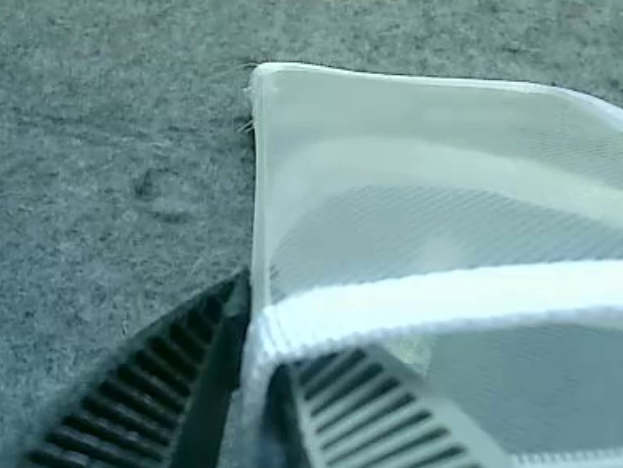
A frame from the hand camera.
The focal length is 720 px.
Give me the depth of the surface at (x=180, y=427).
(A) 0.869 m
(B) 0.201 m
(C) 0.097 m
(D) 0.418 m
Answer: (C)
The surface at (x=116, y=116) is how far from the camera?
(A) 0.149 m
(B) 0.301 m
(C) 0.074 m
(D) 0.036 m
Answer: (B)
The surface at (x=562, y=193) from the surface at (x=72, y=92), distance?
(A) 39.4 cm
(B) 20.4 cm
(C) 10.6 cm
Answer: (B)
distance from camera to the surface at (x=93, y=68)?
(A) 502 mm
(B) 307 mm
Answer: (B)
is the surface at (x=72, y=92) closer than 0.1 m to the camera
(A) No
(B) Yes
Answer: (A)
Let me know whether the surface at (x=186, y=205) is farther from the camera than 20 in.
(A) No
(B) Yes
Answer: (A)
